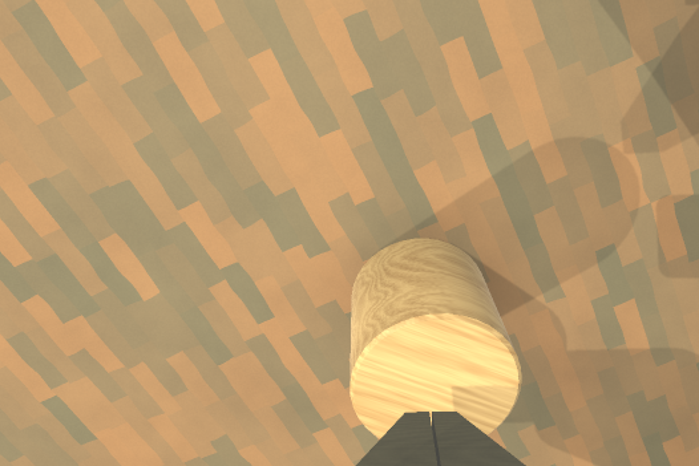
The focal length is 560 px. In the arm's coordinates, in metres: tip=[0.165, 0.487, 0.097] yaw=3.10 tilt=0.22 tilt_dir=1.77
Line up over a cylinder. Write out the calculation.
Cylinder: at (428, 339)
Spot straight below the gripper: (420, 371)
Offset right in the picture ≈ 0.002 m
Offset up in the picture ≈ 0.013 m
Picture right, in the arm's axes = (cos(yaw), sin(yaw)) = (cos(3.10), sin(3.10)) = (-0.999, 0.042)
Picture up, in the arm's axes = (-sin(yaw), cos(yaw)) = (-0.042, -0.999)
Move = offset right × picture right + offset up × picture up = 0.002 × (-0.999, 0.042) + 0.013 × (-0.042, -0.999) = (-0.003, -0.013) m
Target = tip + move = (0.165, 0.487) + (-0.003, -0.013) = (0.162, 0.474) m
Length of the move = √((-0.003)² + (-0.013)²) = 0.013 m
Lined up before the move (within 0.02 m)? 0.013 < 0.02, so yes
